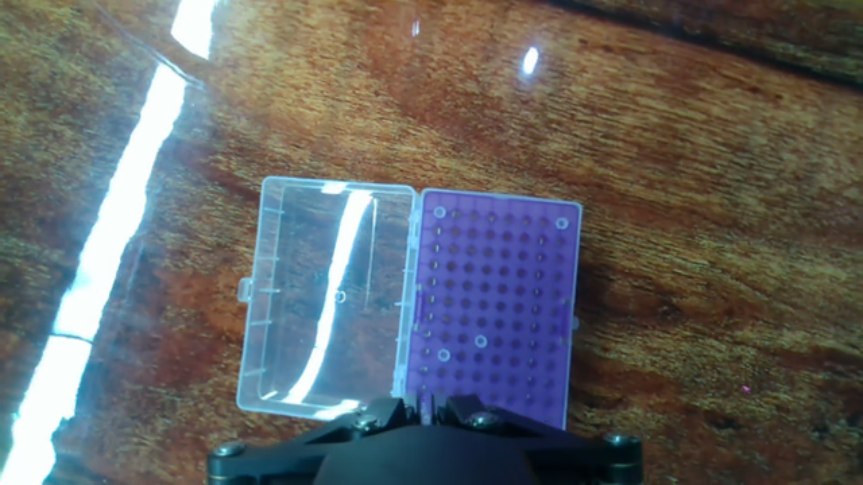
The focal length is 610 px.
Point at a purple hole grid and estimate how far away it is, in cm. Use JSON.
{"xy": [499, 244], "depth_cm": 30.8}
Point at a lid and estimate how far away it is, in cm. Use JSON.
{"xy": [325, 291], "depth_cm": 35.0}
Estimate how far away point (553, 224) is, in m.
0.309
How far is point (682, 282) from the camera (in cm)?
35.3
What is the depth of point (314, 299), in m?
0.349
